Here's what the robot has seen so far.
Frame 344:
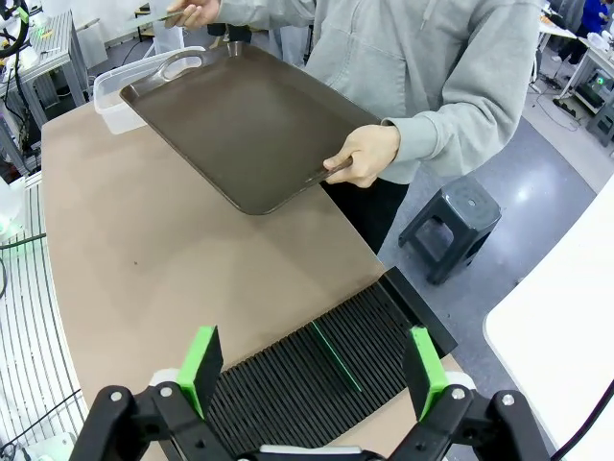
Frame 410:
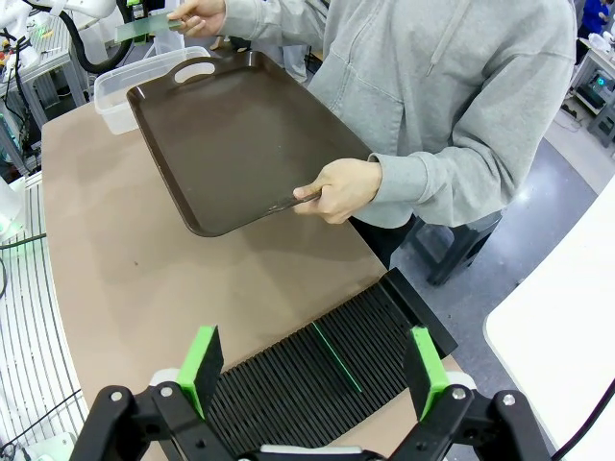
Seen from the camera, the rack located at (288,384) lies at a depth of 19.7 inches.
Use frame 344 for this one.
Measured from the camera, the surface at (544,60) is 131.0 inches away.
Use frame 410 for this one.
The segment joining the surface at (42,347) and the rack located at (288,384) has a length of 23.2 inches.
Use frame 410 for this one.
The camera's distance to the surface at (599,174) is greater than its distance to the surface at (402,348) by 67.2 inches.
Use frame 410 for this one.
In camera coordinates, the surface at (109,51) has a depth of 98.0 inches.
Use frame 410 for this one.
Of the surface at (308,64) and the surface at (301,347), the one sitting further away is the surface at (308,64).
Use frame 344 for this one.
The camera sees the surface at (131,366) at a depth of 19.5 inches.
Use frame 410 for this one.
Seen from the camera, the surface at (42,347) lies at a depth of 23.6 inches.
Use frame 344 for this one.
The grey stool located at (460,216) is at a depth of 52.6 inches.
